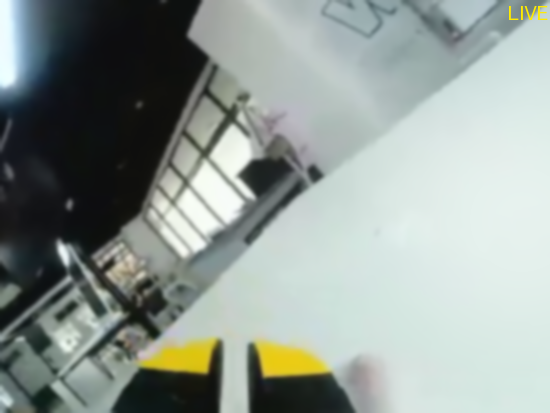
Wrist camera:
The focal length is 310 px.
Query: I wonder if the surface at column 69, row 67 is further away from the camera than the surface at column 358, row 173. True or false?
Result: true
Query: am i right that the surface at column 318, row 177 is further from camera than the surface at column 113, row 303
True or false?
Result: true
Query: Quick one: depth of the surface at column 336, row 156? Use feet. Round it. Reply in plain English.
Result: Around 9 ft.
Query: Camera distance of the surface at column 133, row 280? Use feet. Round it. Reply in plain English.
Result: Somewhere near 16 ft.
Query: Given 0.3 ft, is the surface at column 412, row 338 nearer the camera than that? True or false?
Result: false
